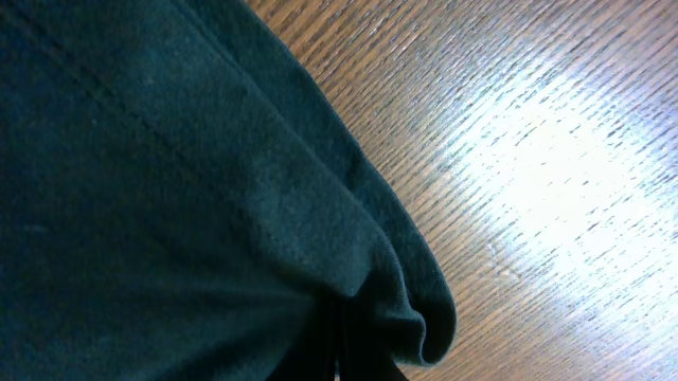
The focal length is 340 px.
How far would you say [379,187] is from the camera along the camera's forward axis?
0.290 ft

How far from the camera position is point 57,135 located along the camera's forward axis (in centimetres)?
7.7

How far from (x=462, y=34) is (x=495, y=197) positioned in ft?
0.141

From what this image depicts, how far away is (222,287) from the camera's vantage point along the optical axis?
0.093 m

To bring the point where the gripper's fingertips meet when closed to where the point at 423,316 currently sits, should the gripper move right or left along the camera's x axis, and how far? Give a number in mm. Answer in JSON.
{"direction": "right", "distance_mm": 27}

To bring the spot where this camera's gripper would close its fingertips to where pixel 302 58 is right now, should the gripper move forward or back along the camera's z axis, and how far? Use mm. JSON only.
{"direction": "back", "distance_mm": 19}

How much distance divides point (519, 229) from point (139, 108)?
103mm

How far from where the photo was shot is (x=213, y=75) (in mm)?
76

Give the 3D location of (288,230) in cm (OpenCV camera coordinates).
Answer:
(-1.2, 1.1, 8.8)

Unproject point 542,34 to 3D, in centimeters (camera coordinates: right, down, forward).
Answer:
(4.8, -3.6, 7.8)

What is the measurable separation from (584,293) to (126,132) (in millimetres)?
139

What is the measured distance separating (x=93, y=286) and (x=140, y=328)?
0.68 inches

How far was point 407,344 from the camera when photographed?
0.106m

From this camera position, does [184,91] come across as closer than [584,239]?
Yes

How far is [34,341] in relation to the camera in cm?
9.5

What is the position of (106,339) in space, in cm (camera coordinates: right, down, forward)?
(-6.5, 4.3, 9.6)

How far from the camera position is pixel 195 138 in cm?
8.0

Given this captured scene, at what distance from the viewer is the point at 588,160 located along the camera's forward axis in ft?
0.300

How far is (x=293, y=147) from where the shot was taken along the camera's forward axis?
83 mm

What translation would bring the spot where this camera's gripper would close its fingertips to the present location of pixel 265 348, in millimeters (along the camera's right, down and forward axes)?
(-21, 13, 8)

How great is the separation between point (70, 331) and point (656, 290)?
0.589 ft

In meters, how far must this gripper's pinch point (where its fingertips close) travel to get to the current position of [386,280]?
0.017

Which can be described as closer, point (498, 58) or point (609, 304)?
point (498, 58)

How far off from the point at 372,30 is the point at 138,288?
0.088 metres

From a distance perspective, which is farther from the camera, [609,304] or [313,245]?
[609,304]
